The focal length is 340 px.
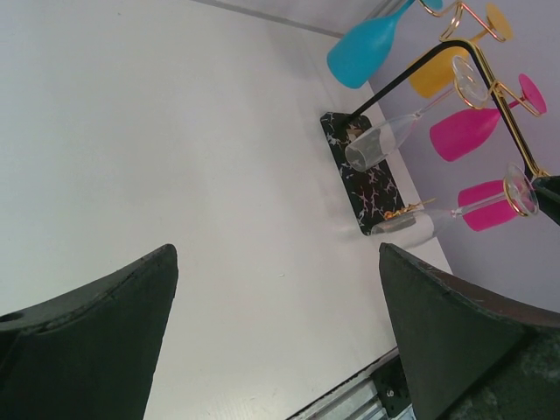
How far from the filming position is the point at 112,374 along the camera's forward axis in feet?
0.30

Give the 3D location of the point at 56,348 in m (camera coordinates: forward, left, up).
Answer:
(0.069, 0.046, -0.028)

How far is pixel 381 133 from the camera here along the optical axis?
0.55 m

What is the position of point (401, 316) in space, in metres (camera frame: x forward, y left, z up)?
(0.123, -0.043, -0.038)

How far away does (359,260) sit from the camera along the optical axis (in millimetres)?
618

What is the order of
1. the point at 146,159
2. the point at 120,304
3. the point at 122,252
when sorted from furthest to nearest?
the point at 146,159 > the point at 122,252 > the point at 120,304

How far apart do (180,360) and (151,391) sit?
0.140 ft

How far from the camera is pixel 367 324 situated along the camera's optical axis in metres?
0.57

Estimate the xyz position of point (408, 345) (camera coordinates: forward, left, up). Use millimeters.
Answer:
(116, -43, -46)

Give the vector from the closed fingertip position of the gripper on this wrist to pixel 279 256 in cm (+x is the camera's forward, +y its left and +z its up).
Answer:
(37.4, 0.2, -5.2)

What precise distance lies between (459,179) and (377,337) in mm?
420

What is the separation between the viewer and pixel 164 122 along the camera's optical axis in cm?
49.8

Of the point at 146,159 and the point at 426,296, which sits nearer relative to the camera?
the point at 426,296

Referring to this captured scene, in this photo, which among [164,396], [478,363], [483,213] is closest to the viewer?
[478,363]

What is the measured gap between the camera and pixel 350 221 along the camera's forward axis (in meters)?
0.64

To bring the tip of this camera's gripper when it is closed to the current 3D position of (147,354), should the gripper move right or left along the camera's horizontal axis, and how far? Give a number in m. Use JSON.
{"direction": "left", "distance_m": 0.044}

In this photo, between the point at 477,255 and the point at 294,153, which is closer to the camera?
the point at 294,153

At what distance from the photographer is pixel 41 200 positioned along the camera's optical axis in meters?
0.37

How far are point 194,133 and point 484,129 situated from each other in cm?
50.2

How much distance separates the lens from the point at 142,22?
1.775ft

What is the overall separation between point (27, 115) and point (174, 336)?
312 millimetres

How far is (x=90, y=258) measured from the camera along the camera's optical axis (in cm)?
38.0

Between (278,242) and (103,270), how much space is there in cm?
24.7

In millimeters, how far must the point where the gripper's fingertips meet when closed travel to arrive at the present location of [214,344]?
320

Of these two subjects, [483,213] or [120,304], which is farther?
[483,213]

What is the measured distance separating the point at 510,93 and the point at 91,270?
632mm

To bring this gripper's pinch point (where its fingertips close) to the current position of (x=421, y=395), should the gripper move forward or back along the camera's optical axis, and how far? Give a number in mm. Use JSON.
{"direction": "back", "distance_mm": 43}
